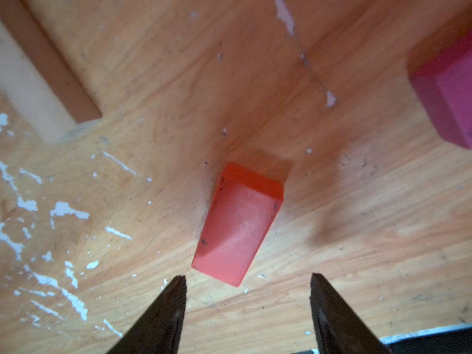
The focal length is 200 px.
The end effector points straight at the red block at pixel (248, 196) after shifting 0 cm left and 4 cm up.
